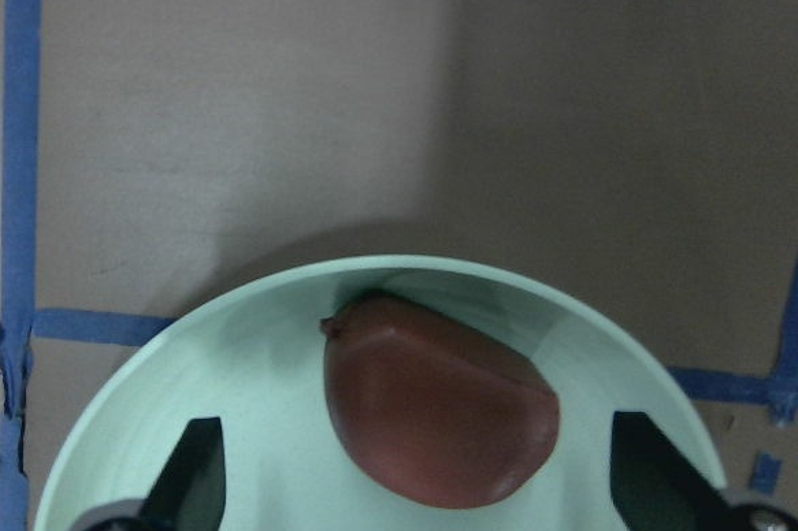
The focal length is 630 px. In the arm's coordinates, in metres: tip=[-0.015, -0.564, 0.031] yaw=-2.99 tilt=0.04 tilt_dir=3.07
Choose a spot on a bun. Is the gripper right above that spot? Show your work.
Bun: at (441, 420)
Where the gripper would land: (412, 432)
Gap right in the picture ≈ 0.007 m
Gap up in the picture ≈ 0.006 m
Picture right, in the arm's axes = (cos(yaw), sin(yaw)) = (cos(-2.99), sin(-2.99)) = (-0.989, -0.151)
Picture up, in the arm's axes = (-sin(yaw), cos(yaw)) = (0.151, -0.989)
Move = gap right · picture right + gap up · picture up = 0.007 · (-0.989, -0.151) + 0.006 · (0.151, -0.989) = (-0.006, -0.007) m
Target = tip + move = (-0.015, -0.564) + (-0.006, -0.007) = (-0.021, -0.571) m
Distance to move = √((-0.006)² + (-0.007)²) = 0.009 m
Lined up (within 0.02 m)? 0.009 < 0.02, so yes
